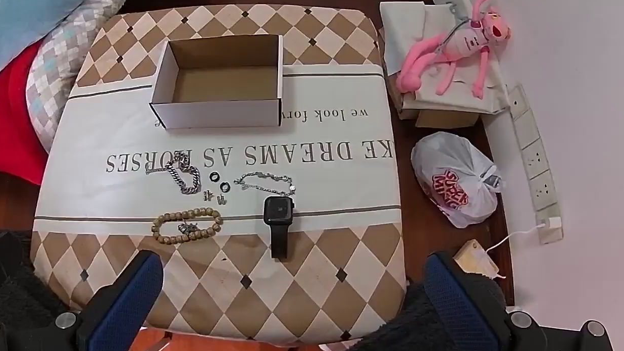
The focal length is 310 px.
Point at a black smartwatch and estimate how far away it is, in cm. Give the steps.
Location: (277, 213)
Opposite edges: (278, 196), (278, 259)
Apparent size = 259 - 196 = 63 px
Actual size: about 7.8 cm
Depth = focal length * actual size / apparent size = 310 * 7.8 / 63 = 38.4 cm
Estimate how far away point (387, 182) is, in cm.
43.0
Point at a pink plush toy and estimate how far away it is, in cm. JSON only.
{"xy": [487, 29], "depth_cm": 70.4}
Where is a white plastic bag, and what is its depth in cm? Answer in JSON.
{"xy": [457, 177], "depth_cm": 73.9}
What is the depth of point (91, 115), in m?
0.455
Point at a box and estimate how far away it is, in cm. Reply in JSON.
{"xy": [210, 81], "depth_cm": 48.1}
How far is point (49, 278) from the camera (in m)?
0.343
